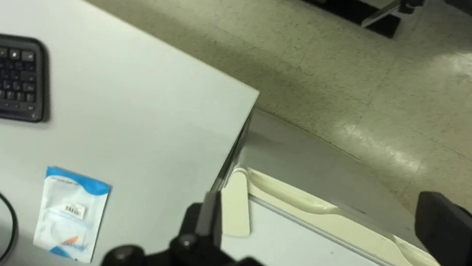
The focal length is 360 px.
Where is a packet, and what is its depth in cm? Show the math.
Pixel: (72, 214)
Endpoints: (40, 207), (100, 223)
Size in pixels = √((100 - 40)² + (223 - 207)²) = 62 px
True size ≈ 14.5 cm
Depth = focal length × true size / size in pixels = 360 × 14.5 / 62 = 84.2 cm
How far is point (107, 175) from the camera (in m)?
0.787
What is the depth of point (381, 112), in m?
1.498
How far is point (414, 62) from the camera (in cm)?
144.3
